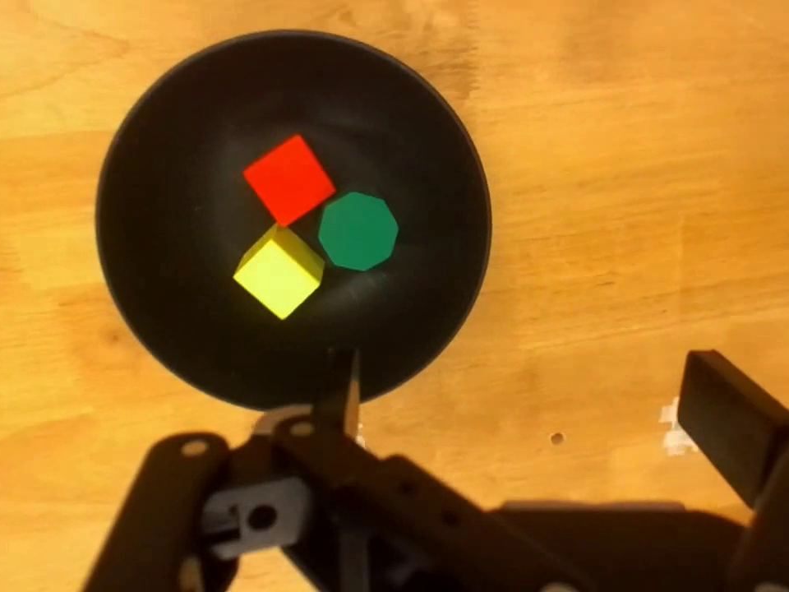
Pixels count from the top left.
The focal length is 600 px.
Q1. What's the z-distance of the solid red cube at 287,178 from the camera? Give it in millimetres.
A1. 293 mm

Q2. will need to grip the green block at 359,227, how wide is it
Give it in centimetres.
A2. 3.8 cm

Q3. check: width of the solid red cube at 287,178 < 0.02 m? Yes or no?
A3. no

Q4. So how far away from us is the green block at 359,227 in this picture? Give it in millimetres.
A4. 305 mm

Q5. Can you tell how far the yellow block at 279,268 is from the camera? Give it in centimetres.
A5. 28.3 cm

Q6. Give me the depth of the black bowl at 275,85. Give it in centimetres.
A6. 27.7 cm

